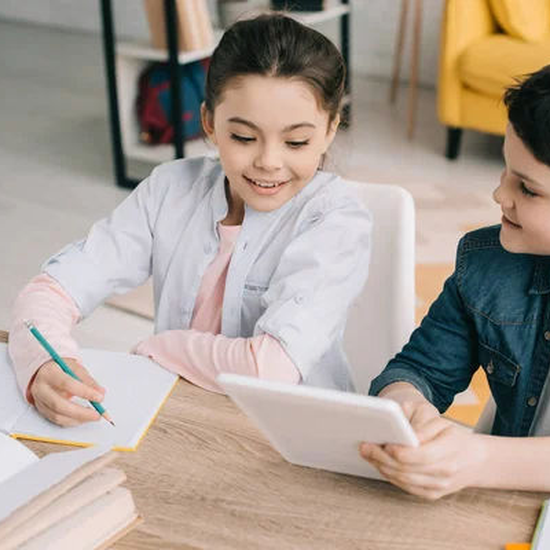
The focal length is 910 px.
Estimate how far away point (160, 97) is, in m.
3.566
